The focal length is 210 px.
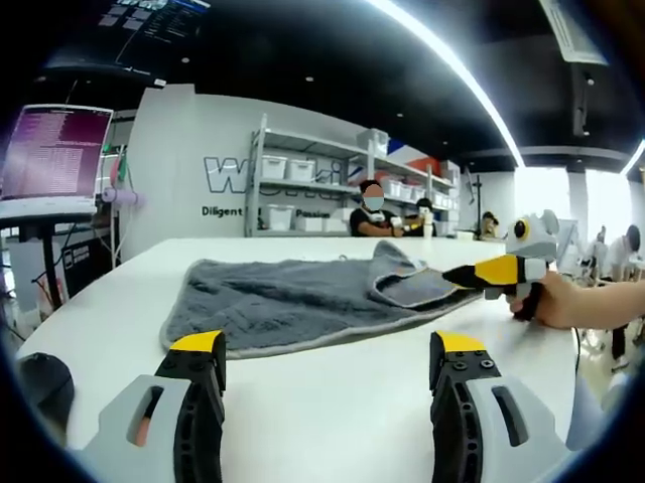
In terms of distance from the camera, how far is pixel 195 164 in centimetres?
219.0

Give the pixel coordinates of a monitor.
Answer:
(55,151)

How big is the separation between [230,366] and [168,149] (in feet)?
9.318

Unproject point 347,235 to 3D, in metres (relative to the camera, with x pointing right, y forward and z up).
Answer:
(0.264, 2.656, 0.068)

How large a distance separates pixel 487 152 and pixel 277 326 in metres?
5.917

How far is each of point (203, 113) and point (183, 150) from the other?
579 mm

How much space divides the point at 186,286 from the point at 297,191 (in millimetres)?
2816

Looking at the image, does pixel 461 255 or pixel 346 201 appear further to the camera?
pixel 346 201

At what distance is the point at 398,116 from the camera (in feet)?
9.909

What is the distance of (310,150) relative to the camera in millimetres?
2818

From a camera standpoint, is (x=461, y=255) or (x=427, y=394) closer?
(x=427, y=394)

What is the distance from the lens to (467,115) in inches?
101.76

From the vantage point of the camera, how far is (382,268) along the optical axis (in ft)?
1.341

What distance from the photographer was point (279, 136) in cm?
221.0

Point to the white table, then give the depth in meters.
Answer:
(333, 413), 0.098 meters

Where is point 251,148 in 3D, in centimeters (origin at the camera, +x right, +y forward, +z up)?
(-100.2, 257.2, 125.3)

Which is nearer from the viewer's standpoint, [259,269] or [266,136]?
[259,269]

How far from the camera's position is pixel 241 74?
6.240 feet

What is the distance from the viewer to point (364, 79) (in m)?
2.170
